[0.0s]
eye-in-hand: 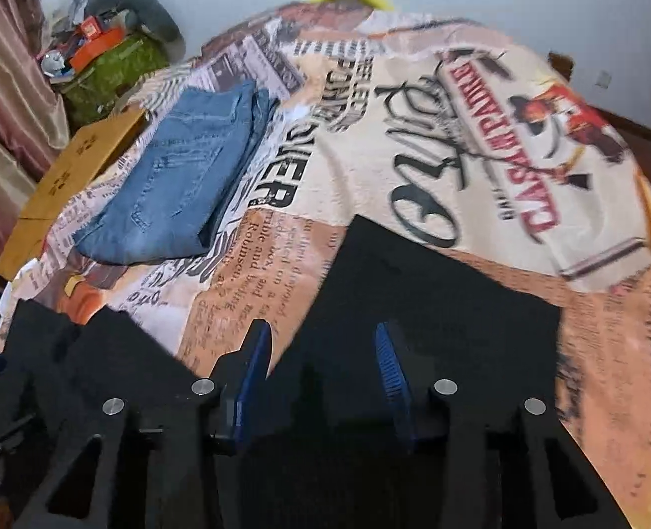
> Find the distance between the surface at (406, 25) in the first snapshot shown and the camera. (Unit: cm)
39.9 cm.
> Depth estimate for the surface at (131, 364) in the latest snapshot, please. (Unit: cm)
17.0 cm.
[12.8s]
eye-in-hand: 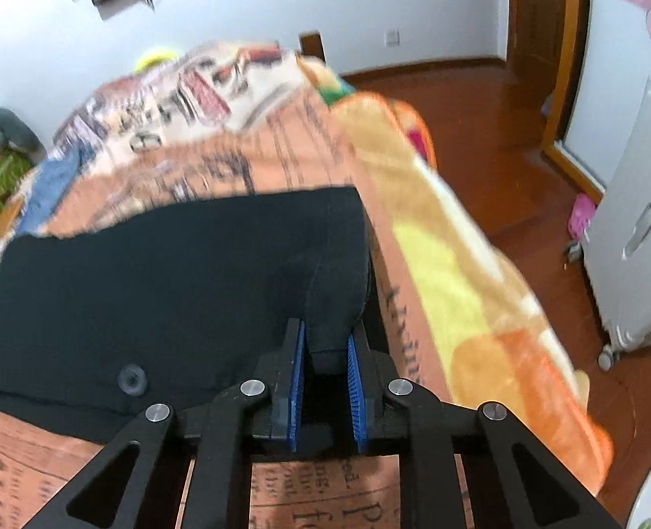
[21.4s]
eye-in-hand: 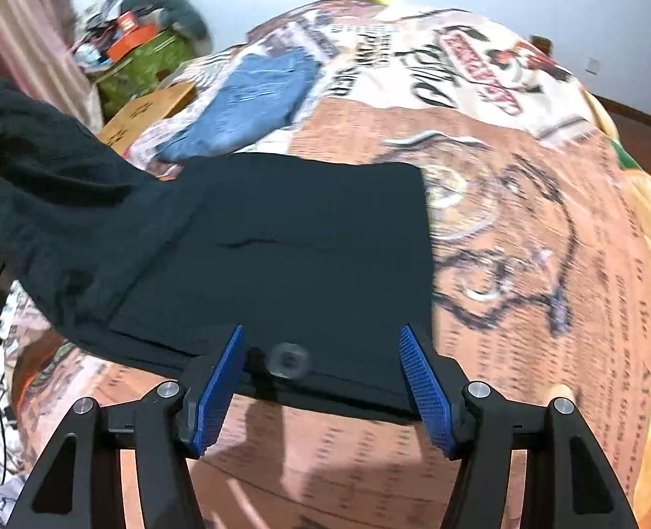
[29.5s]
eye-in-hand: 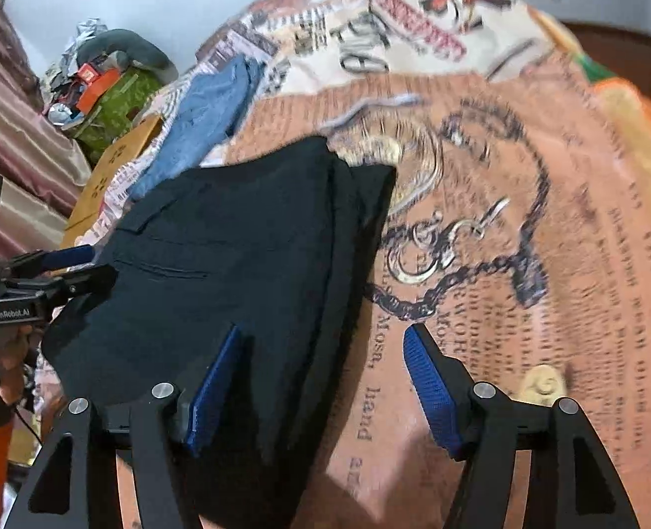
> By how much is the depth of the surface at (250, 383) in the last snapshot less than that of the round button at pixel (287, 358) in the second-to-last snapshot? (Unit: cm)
2.6 cm.
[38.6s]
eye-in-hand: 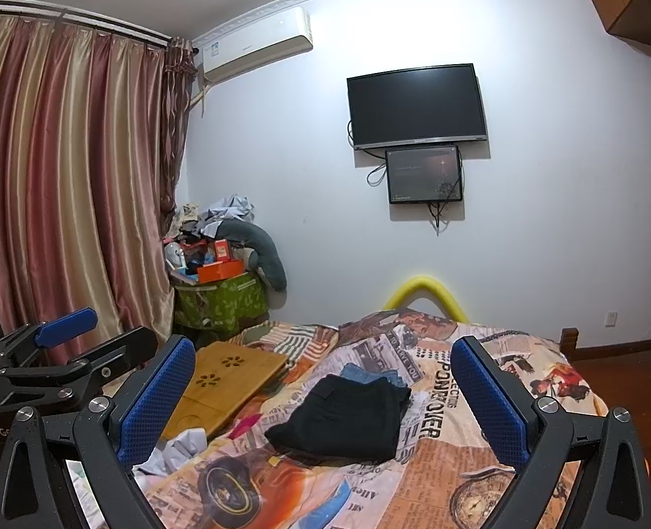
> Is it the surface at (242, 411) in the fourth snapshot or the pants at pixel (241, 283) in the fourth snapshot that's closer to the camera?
The surface at (242, 411) in the fourth snapshot.
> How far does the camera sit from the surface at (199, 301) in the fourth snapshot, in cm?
16.0 cm.
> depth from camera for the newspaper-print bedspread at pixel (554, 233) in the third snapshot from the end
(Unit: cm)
21.6 cm.
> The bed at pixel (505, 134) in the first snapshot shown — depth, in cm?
27.2 cm.
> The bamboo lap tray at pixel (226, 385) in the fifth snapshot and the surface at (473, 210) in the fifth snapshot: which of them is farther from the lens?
The surface at (473, 210) in the fifth snapshot.
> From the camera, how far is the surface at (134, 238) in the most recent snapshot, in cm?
157.8 cm.
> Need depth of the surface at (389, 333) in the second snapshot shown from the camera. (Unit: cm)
19.8 cm.
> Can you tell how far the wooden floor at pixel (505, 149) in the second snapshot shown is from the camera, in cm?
103.4 cm.
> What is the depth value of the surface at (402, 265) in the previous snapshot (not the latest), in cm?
16.9 cm.
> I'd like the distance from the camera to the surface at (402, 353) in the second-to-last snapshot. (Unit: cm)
14.0 cm.
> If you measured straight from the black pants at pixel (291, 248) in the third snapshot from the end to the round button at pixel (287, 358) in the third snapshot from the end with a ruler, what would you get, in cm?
7.2 cm.
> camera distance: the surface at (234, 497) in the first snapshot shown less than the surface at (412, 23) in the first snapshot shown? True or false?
True.
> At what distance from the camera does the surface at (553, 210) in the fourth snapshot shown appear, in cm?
17.1 cm.
